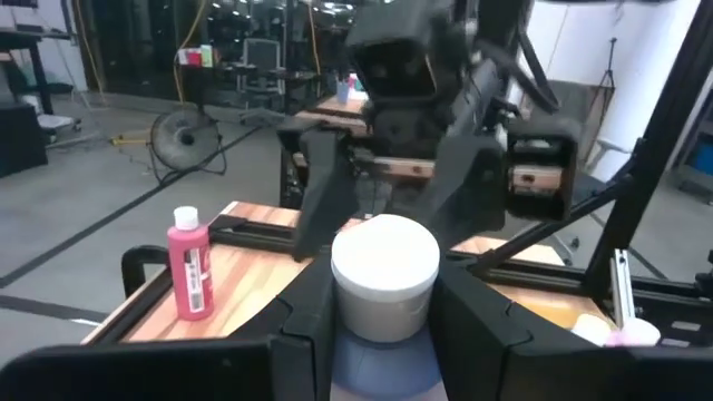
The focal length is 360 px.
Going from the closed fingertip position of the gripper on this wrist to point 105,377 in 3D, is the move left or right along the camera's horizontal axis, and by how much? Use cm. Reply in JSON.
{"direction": "left", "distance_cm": 3.5}

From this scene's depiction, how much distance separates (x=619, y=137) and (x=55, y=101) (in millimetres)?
6342

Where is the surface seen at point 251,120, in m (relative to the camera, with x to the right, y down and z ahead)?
(-1.407, -1.089, 4.715)

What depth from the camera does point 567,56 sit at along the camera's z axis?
4218 mm

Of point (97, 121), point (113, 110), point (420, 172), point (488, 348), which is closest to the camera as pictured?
point (488, 348)

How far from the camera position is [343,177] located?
22.3 cm

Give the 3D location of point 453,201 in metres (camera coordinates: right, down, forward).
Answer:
(0.045, -0.001, 0.172)

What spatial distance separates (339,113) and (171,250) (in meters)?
1.64

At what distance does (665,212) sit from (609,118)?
112.3 centimetres

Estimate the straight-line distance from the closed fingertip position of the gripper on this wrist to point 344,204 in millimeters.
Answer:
119

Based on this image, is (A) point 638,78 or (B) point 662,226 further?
(A) point 638,78

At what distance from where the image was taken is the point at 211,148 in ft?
10.35

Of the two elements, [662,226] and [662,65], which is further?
[662,65]

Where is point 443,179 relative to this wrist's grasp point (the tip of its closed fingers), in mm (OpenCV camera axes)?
(31, -31, 64)

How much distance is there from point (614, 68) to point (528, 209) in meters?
4.81

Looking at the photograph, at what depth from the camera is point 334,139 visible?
21.6 centimetres

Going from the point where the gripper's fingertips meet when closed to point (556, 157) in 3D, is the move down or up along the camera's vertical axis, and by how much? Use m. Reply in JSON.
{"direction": "up", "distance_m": 0.041}

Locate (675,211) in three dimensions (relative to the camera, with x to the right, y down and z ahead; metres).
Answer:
(3.056, 0.068, 3.436)

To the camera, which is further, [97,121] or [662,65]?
[97,121]

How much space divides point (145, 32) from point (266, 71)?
5.167 feet

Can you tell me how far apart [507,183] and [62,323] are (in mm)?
1990

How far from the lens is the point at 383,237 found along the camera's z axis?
3.68 inches

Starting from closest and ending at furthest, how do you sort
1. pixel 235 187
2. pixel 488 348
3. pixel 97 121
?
pixel 488 348
pixel 235 187
pixel 97 121

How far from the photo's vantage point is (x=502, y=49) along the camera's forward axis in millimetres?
243

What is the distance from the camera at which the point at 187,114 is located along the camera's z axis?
3042 millimetres

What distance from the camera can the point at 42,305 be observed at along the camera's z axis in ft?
5.33

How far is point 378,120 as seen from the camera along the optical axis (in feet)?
0.72
